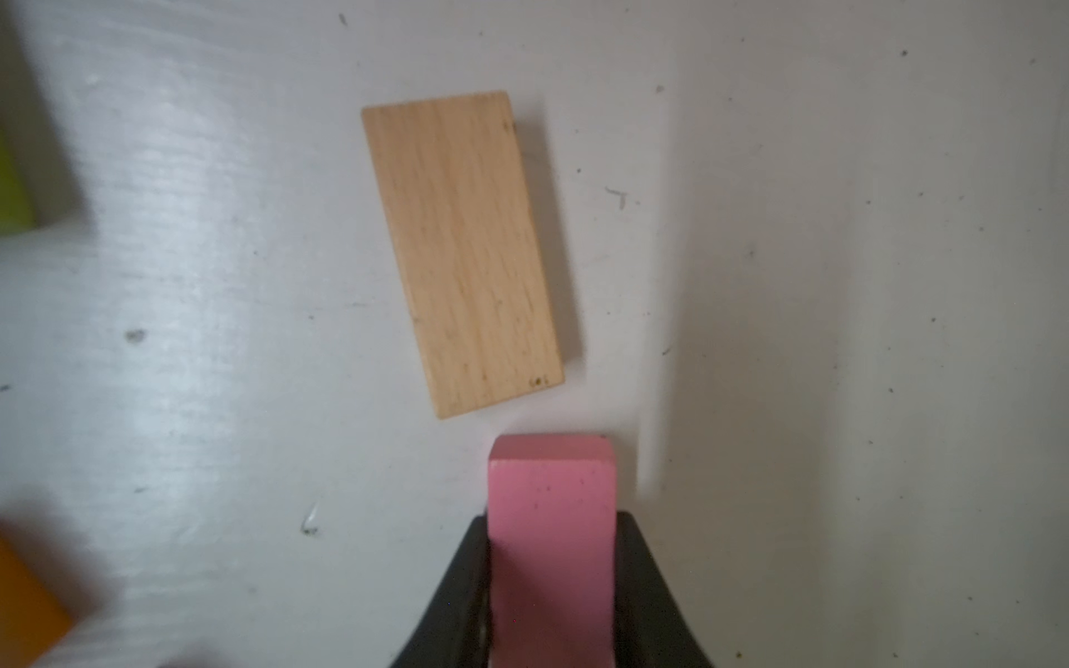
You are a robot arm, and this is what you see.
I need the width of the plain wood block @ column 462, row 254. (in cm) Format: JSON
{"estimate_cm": 3.0}
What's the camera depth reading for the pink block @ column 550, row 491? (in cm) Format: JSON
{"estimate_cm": 8.3}
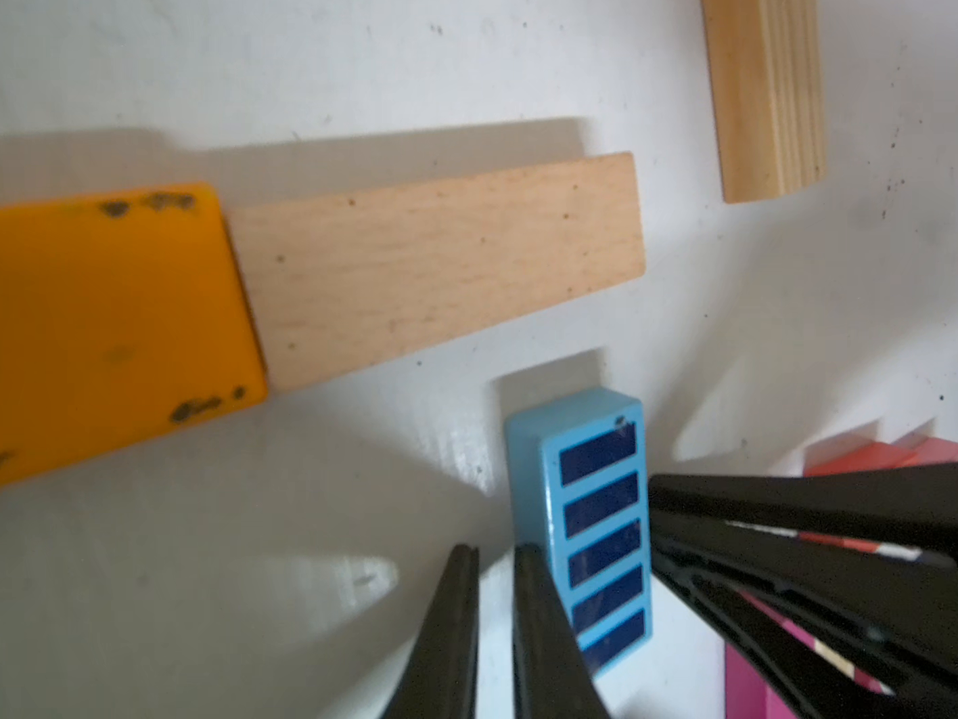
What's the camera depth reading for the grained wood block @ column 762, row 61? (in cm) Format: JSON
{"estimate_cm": 11.0}
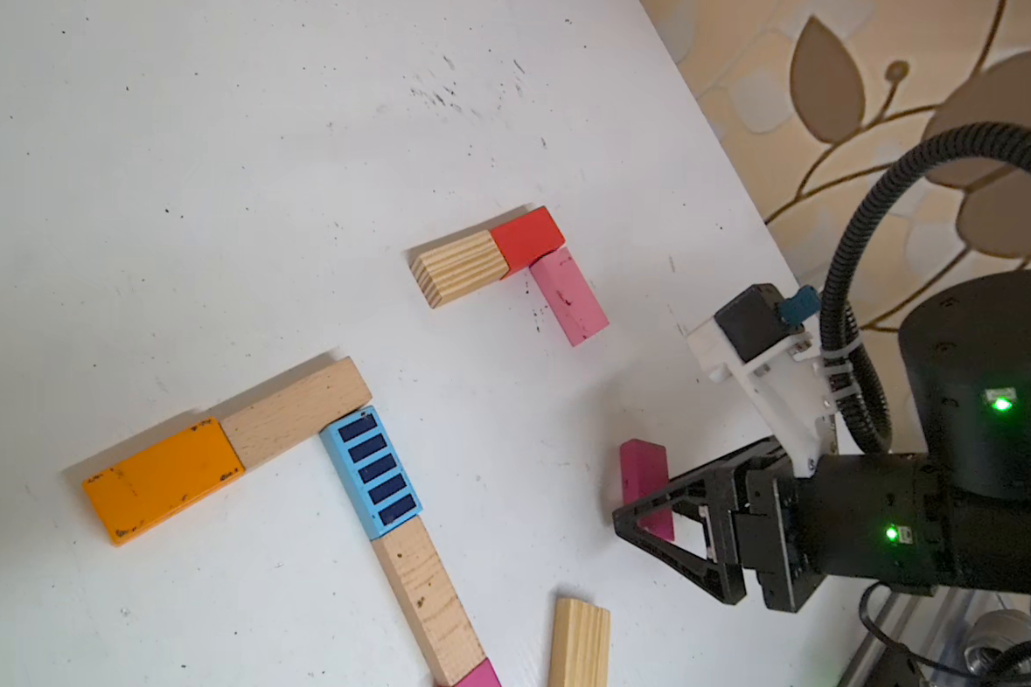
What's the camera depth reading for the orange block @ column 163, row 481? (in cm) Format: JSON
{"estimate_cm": 24.7}
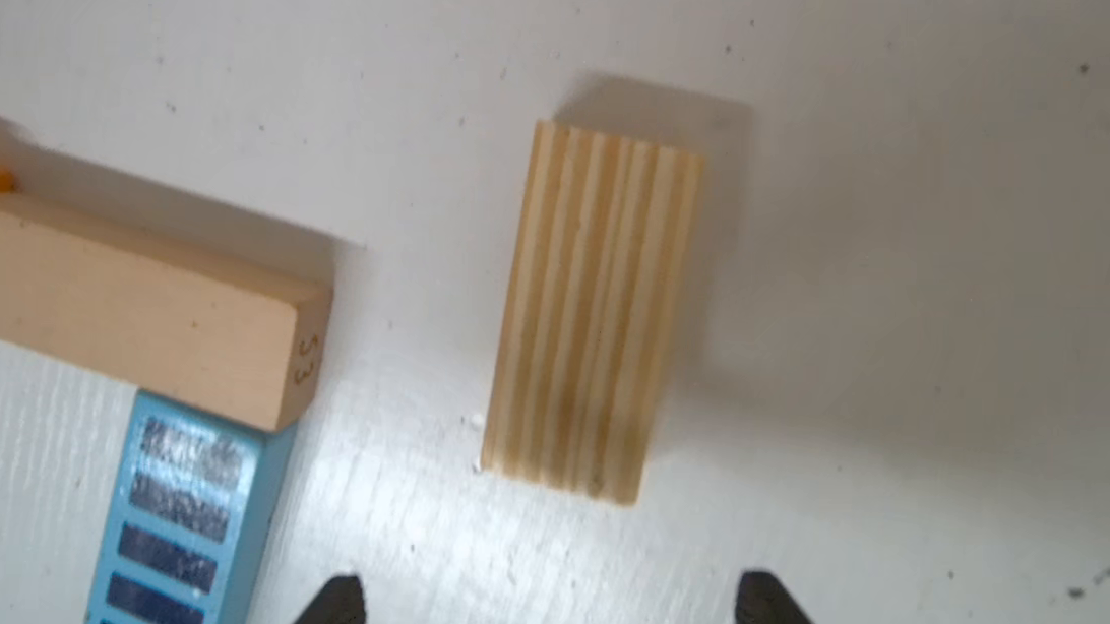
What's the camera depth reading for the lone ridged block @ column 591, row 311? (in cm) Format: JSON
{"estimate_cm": 12.7}
